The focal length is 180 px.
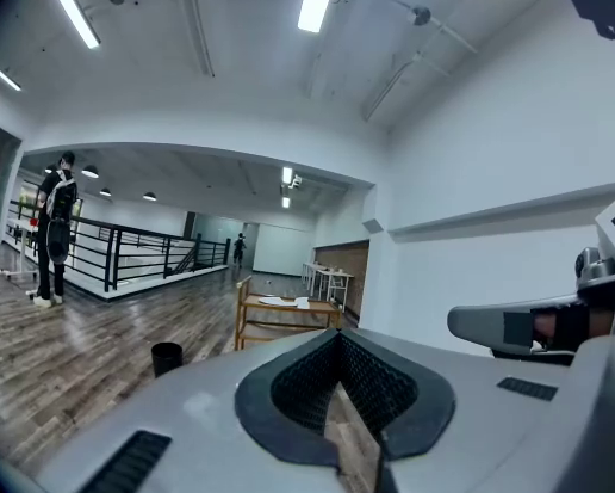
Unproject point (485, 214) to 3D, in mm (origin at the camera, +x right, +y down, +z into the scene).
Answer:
(1349, -246, 976)

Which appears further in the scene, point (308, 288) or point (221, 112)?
point (308, 288)

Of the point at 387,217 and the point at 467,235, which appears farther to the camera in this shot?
the point at 387,217

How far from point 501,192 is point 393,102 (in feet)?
6.101

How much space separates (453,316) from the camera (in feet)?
0.385

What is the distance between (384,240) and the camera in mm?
2168

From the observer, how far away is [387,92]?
5.374 feet

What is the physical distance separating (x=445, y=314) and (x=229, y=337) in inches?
87.67

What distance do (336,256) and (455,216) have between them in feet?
11.769

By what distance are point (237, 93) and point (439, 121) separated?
8.503 feet

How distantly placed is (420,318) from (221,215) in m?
6.052

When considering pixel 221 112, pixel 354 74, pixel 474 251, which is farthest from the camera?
pixel 221 112

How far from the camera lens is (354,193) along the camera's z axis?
3.727 metres

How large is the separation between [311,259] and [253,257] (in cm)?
203.1

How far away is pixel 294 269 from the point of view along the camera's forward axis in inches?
249.21

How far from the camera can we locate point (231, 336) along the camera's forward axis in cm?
191.7

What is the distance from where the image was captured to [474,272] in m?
1.082

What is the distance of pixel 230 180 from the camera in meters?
5.766

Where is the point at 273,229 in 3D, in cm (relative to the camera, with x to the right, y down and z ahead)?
(-117.6, -57.2, 624.3)

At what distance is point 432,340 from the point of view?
137.7cm

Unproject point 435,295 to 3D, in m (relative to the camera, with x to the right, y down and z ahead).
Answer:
(1.227, 0.490, 1.459)

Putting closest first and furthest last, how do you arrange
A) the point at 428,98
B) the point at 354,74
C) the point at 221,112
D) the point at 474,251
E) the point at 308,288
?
the point at 474,251 → the point at 428,98 → the point at 354,74 → the point at 221,112 → the point at 308,288
